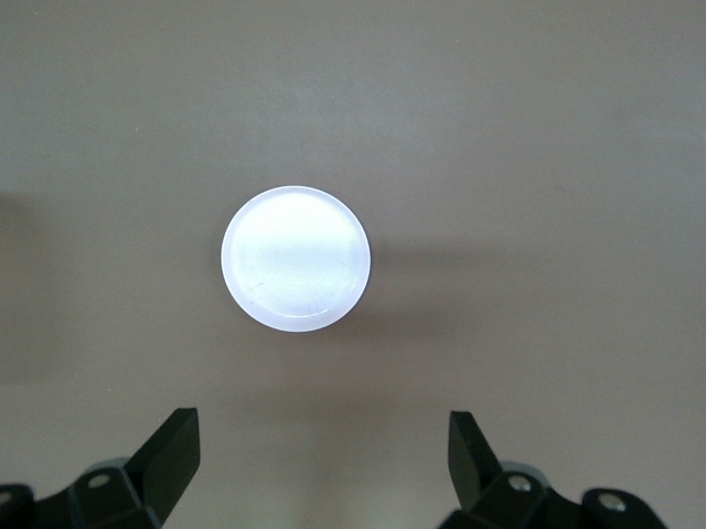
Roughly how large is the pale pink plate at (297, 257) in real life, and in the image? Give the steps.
Physical size ≈ 18.6 cm
Opposite edges: (221, 259), (371, 259)
Size in pixels = 371 - 221 = 150 px
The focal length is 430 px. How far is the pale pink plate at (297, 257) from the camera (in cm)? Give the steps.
Depth = focal length · physical size / size in pixels = 430 · 18.6 / 150 = 53.3 cm
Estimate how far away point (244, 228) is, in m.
0.53
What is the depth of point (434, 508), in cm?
61.4
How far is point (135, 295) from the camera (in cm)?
55.2
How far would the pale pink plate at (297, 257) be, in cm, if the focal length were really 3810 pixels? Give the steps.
Depth = focal length · physical size / size in pixels = 3810 · 18.6 / 150 = 472.4 cm
